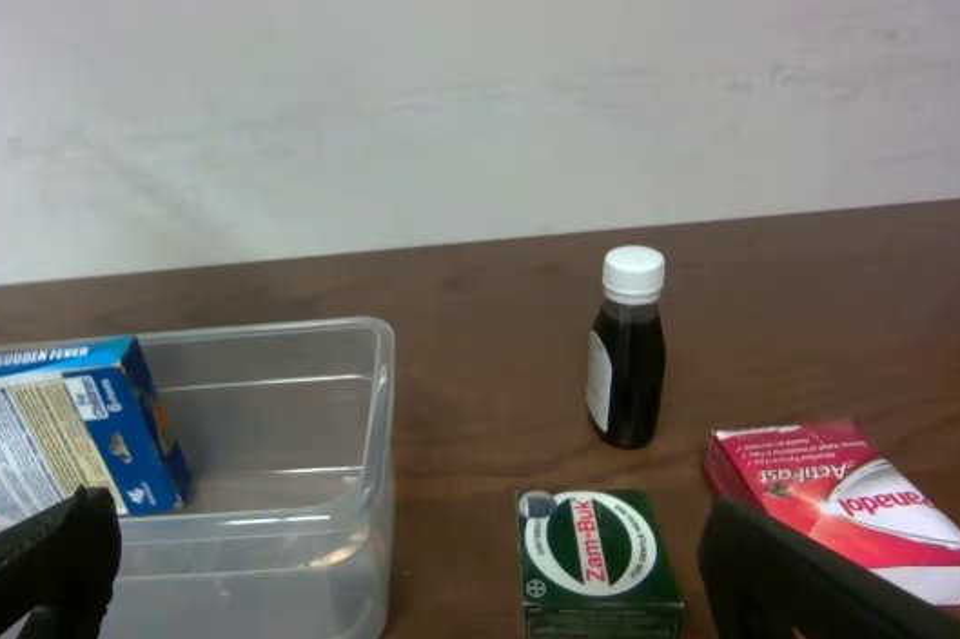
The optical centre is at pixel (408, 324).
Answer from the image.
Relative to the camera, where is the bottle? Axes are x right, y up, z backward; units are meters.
(0.114, -0.019, -0.310)
